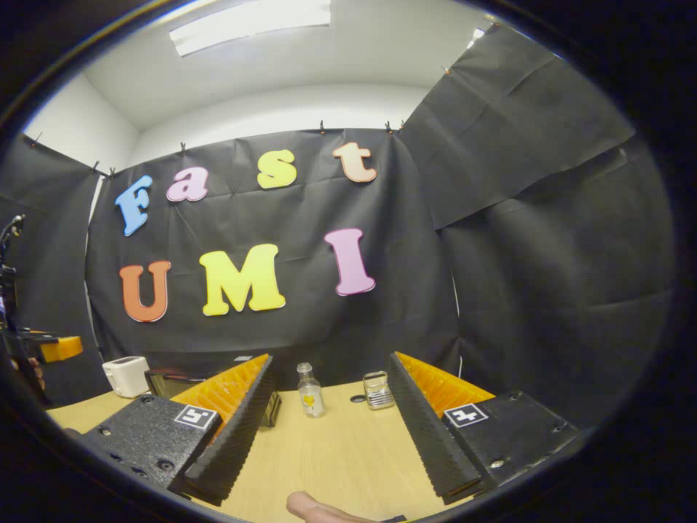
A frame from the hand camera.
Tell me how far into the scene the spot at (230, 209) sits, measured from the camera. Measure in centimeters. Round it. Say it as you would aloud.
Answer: ninety-one centimetres
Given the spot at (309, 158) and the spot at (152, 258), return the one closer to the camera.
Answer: the spot at (152, 258)
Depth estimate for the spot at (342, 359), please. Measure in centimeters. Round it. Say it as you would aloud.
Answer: eighty-seven centimetres
